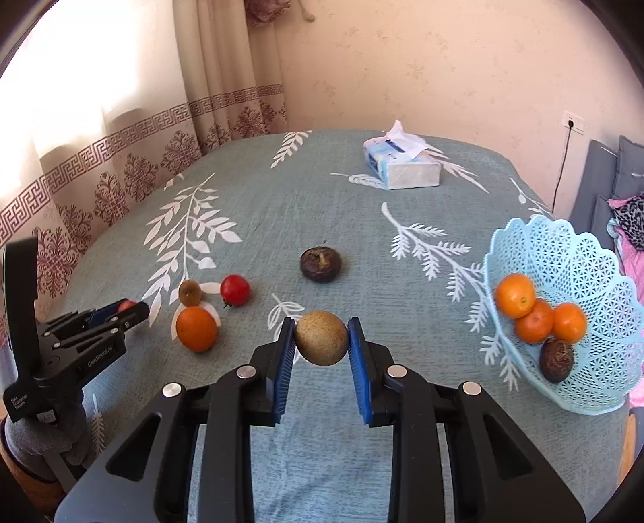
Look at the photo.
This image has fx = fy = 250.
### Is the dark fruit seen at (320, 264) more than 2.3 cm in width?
Yes.

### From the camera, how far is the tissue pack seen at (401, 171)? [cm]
32.9

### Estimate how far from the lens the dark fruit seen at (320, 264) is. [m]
0.226

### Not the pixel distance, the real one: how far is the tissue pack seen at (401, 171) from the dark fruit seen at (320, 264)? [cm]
20.6

